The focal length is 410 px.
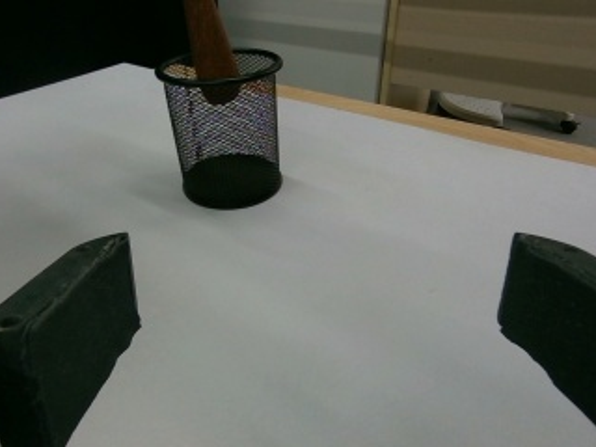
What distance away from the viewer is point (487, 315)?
0.748 feet

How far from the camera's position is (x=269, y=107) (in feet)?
0.97

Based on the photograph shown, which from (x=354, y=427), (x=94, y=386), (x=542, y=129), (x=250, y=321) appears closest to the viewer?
(x=94, y=386)

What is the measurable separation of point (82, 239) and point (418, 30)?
1.38 metres

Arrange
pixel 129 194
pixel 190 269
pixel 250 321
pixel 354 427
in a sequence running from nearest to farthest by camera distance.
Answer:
pixel 354 427
pixel 250 321
pixel 190 269
pixel 129 194

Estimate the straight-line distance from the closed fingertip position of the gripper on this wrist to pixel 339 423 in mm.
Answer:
105

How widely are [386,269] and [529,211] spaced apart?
0.14m

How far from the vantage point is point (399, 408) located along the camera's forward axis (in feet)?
0.60

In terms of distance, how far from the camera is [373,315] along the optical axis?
0.23 m

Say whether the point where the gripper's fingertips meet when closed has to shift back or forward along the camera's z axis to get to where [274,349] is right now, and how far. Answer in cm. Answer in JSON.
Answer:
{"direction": "forward", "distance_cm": 9.6}

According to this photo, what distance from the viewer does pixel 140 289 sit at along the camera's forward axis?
243 millimetres

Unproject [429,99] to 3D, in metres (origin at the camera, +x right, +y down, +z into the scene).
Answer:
(0.636, -0.603, 1.990)

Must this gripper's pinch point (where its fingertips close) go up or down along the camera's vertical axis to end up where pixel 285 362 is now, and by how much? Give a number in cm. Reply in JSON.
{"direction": "down", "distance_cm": 6.3}

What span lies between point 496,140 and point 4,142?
0.52 metres

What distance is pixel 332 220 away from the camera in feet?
0.99

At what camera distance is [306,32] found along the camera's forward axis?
155.8 cm

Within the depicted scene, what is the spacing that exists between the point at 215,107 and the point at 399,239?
0.511ft

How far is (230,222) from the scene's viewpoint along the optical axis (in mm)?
299

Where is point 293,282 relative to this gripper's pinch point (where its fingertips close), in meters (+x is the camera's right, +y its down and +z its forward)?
(-0.007, 0.030, 0.136)

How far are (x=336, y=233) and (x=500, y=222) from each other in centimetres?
12.0

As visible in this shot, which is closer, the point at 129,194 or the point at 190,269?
the point at 190,269

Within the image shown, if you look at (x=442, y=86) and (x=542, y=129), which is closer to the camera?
(x=442, y=86)

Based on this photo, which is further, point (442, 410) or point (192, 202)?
point (192, 202)

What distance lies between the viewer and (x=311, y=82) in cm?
165.4

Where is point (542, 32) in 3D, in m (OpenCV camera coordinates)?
(0.699, -0.546, 1.178)

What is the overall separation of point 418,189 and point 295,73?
147.1 centimetres

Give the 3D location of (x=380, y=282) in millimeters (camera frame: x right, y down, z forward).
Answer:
(50, 36, 249)
